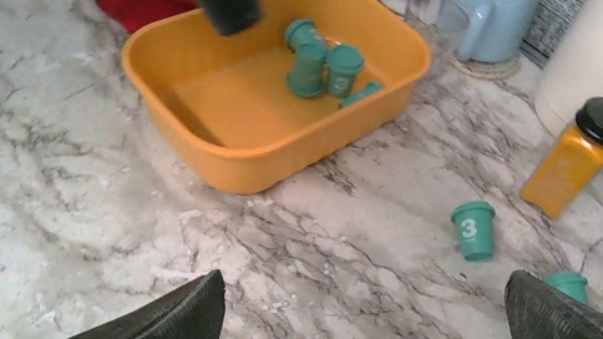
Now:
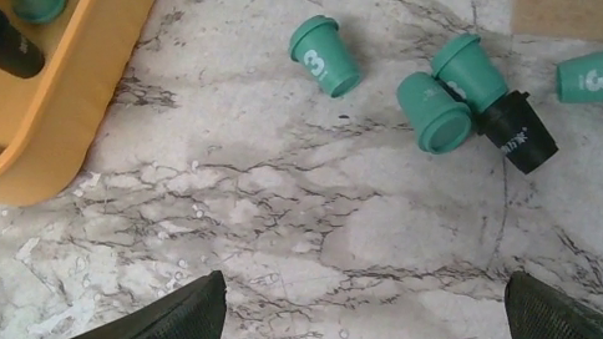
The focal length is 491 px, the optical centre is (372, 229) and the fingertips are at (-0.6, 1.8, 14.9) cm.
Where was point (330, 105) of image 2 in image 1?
[458, 262]
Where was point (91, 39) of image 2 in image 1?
[340, 124]
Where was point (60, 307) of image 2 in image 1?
[184, 267]
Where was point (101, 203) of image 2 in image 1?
[261, 220]
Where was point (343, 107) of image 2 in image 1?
[465, 269]
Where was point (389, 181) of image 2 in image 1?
[474, 338]
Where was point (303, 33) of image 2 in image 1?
[472, 206]
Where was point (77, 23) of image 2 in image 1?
[340, 116]
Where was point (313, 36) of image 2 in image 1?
[477, 212]
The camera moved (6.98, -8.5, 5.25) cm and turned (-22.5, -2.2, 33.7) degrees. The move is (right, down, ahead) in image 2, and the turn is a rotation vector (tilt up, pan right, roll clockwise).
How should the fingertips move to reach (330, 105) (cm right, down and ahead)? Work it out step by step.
In image 1: (458, 262)
Lens distortion: small
Corrected for the turn = (458, 262) rotated by (22.5, 2.2, -33.7) degrees = (429, 9)
Parallax in x = 429 - 330 = 99 px
Pixels from centre = 429 - 372 = 57 px
Depth = (focal length × move right - pixels from centre × move ahead) / parallax = (491 × 6.98 - 57 × 5.25) / 99 = (3427.18 - 299.25) / 99 = 3127.93 / 99 = 31.6 cm
Right of the camera = (x - centre x) × depth / focal length = (330 - 372) × 31.6 / 491 = -2.7 cm
Down from the camera = (y - centre y) × depth / focal length = (105 - 229) × 31.6 / 491 = -8.0 cm
From the fingertips = (right, down, depth) - fingertips = (-2.7, -8.0, 31.6) - (-0.6, 1.8, 14.9) = (-2.1, -9.8, 16.7) cm
Between the fingers? no
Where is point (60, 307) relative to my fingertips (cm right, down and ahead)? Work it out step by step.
In image 1: (184, 267)
Lens distortion: small
Corrected for the turn = (184, 267) rotated by (22.5, 2.2, -33.7) degrees = (200, 176)
Parallax in x = 200 - 60 = 140 px
Pixels from centre = 200 - 372 = -172 px
Depth = (focal length × move right - pixels from centre × move ahead) / parallax = (491 × 6.98 - (-172) × 5.25) / 140 = (3427.18 - (-903)) / 140 = 4330.18 / 140 = 30.9 cm
Right of the camera ≈ -19.9 cm
Down from the camera ≈ 4.9 cm
From the fingertips = (right, down, depth) - fingertips = (-19.9, 4.9, 30.9) - (-0.6, 1.8, 14.9) = (-19.3, 3.1, 16.0) cm
Between the fingers? no
